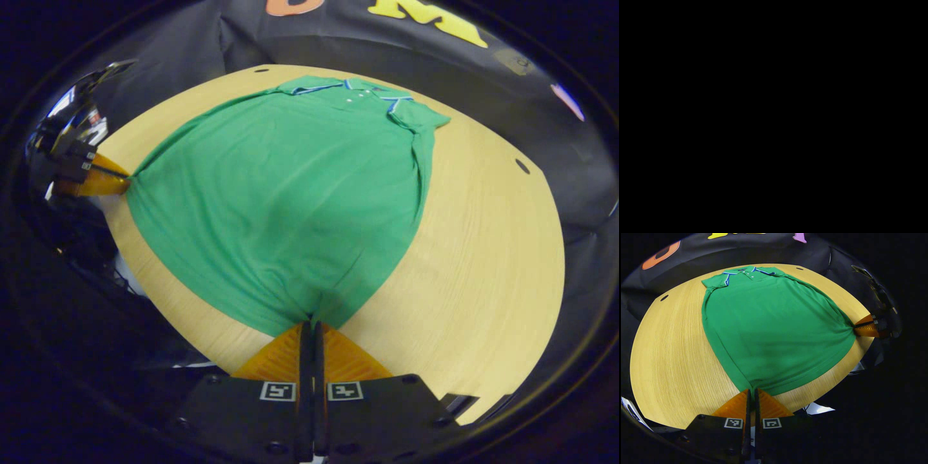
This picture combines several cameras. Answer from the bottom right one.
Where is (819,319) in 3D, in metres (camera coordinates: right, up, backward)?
(0.117, 0.083, -0.233)

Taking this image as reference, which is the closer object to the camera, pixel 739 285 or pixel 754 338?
pixel 754 338

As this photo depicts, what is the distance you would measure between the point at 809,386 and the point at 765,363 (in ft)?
0.312

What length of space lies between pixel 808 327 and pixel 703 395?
25.8cm

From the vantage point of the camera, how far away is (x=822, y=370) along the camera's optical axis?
0.184 metres

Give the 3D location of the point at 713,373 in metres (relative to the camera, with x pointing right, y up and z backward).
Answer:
(-0.101, -0.049, -0.145)

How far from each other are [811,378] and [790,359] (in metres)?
0.059

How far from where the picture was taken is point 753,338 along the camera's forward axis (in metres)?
0.182

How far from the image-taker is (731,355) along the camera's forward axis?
165 millimetres

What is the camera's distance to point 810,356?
0.188m

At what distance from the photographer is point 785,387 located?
0.524 feet

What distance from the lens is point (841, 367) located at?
199 millimetres

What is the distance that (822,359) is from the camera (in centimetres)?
19.3

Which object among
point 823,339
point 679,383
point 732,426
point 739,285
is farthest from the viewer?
point 739,285

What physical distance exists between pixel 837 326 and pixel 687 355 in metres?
0.359

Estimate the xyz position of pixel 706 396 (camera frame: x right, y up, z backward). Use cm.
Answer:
(-11.0, -9.3, -12.5)

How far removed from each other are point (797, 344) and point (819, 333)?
0.071 metres

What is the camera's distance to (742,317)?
7.87 inches

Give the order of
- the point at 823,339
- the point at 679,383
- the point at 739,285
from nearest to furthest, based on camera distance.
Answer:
the point at 679,383
the point at 823,339
the point at 739,285

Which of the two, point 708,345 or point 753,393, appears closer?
point 753,393

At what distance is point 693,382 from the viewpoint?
129 mm

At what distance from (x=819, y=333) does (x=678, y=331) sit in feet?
1.083

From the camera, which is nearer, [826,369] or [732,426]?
[732,426]
